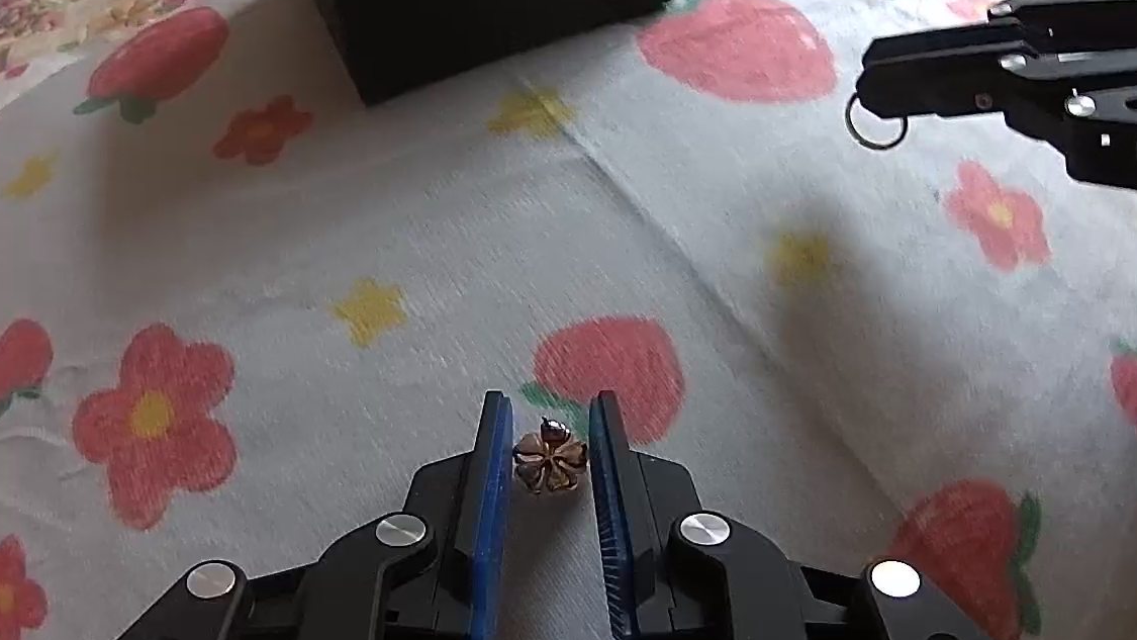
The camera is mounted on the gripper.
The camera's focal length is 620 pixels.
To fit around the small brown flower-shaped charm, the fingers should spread 1.5 cm.
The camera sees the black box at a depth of 17.8 cm.
